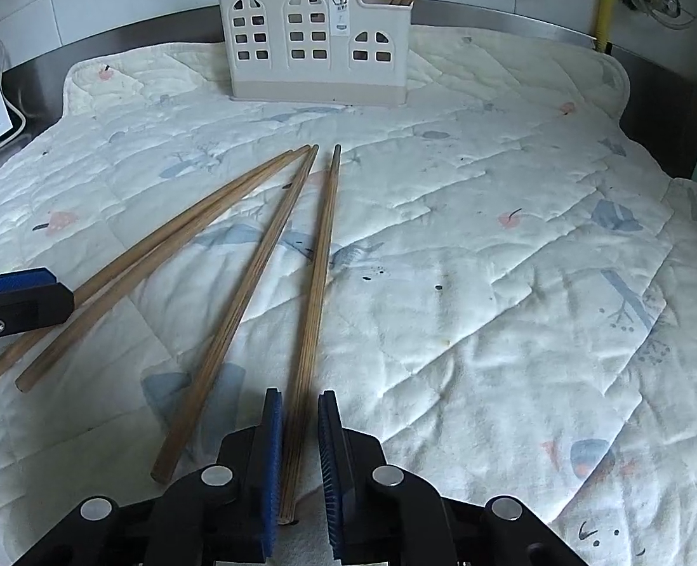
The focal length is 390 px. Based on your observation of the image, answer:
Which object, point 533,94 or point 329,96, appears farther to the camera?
point 533,94

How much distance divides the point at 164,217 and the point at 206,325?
0.10 metres

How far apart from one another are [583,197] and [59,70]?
71.9cm

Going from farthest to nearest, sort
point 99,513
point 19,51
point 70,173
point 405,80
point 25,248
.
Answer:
point 19,51, point 405,80, point 70,173, point 25,248, point 99,513

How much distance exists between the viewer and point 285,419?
0.407ft

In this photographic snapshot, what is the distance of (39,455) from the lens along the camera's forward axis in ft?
0.33

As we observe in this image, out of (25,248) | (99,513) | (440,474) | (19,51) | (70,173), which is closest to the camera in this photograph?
(99,513)

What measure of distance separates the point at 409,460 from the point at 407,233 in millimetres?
120

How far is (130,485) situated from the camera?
0.10 meters

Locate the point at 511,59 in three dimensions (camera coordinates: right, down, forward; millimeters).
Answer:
(203, -266, 386)

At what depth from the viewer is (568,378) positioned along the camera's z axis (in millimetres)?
137

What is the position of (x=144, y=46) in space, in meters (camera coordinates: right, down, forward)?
(-0.268, -0.338, 0.416)

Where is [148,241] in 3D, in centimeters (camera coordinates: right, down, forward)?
(-10.8, -2.4, 19.3)

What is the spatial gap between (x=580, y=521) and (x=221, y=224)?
0.707 ft

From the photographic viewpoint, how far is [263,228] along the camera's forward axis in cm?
20.3

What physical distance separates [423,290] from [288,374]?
0.07 m

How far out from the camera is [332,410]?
0.10 m

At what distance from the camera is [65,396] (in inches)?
4.81

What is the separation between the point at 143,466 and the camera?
10.6 centimetres

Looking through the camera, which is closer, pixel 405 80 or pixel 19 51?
pixel 405 80

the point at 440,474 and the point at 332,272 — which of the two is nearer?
the point at 440,474

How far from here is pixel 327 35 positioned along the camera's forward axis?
1.061ft

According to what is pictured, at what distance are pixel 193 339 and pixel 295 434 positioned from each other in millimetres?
61
